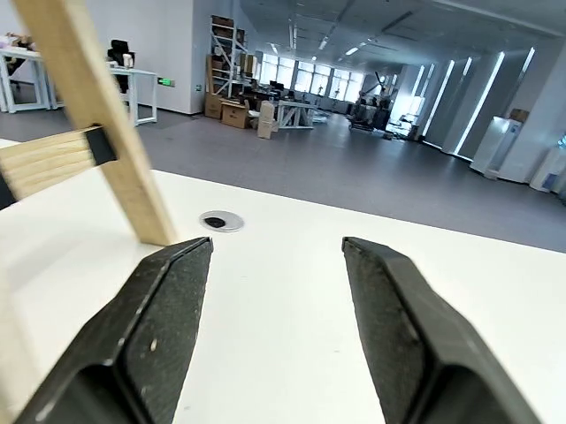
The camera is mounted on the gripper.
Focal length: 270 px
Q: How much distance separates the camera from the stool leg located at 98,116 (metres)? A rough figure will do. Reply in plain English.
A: The range from the camera to the stool leg located at 98,116 is 0.20 metres.
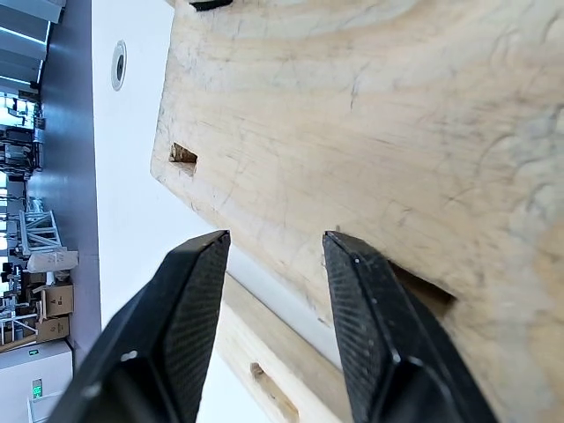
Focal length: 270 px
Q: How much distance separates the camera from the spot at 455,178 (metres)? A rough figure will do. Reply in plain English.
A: The range from the camera to the spot at 455,178 is 0.07 metres.
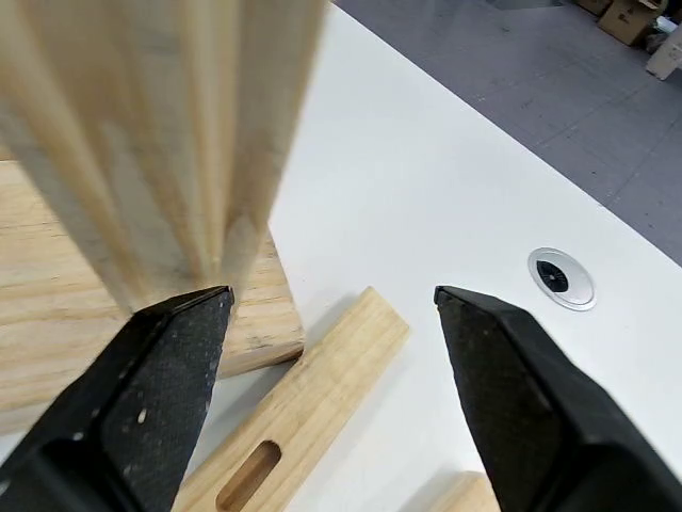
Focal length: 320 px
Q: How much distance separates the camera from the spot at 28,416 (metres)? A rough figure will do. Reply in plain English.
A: The range from the camera to the spot at 28,416 is 0.12 metres.
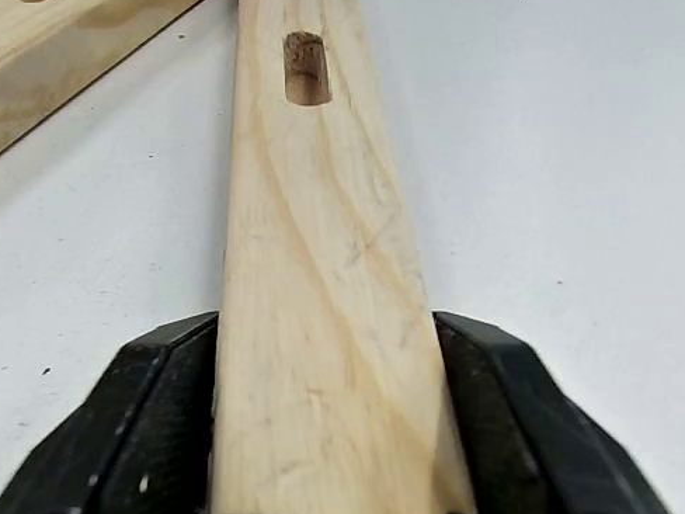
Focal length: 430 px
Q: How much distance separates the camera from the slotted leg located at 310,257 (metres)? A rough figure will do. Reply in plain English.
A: The range from the camera to the slotted leg located at 310,257 is 0.09 metres.
